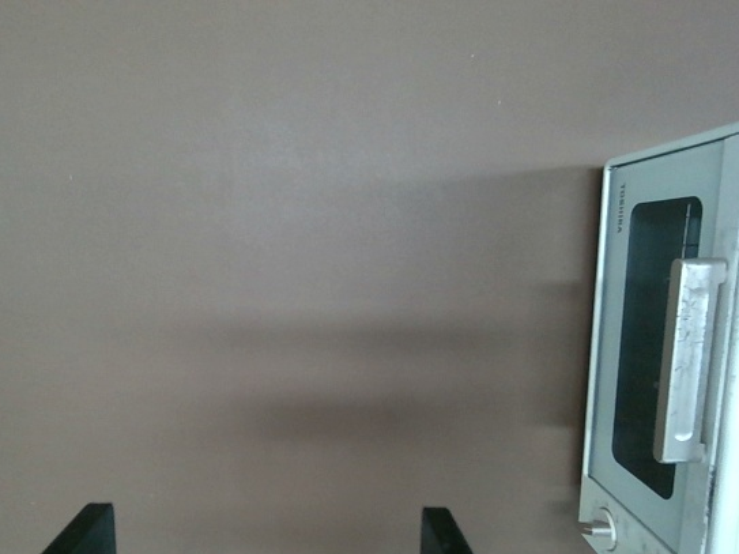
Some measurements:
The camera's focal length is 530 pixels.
Turned upside down, would this picture show the handle on the gripper's left? yes
Starting at the middle of the photo, does the path to the handle head towards or away from the right border? towards
